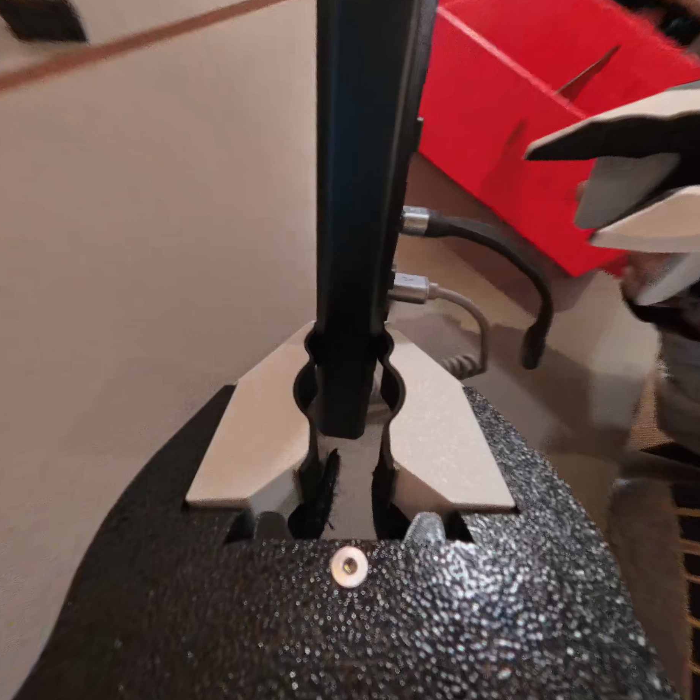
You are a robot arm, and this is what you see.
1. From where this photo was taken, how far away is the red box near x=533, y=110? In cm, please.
23.6
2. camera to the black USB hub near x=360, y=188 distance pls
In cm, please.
7.9
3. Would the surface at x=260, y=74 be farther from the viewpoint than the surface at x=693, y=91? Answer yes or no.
Yes
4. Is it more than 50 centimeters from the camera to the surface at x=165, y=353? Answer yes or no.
No
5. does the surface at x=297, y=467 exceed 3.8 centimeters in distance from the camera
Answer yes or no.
Yes
